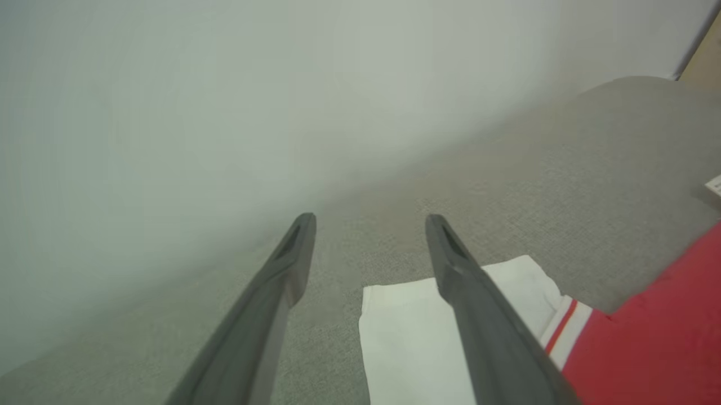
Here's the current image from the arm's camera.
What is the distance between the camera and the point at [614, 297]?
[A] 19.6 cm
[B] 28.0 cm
[A] 19.6 cm

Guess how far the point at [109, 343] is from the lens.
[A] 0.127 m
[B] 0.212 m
[B] 0.212 m

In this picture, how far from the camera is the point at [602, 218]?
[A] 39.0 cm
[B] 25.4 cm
[B] 25.4 cm

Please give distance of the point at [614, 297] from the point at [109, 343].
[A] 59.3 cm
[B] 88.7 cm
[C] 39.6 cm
[C] 39.6 cm

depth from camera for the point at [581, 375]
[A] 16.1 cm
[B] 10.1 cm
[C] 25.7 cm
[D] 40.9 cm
[A] 16.1 cm

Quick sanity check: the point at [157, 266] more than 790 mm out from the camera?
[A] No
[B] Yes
[A] No

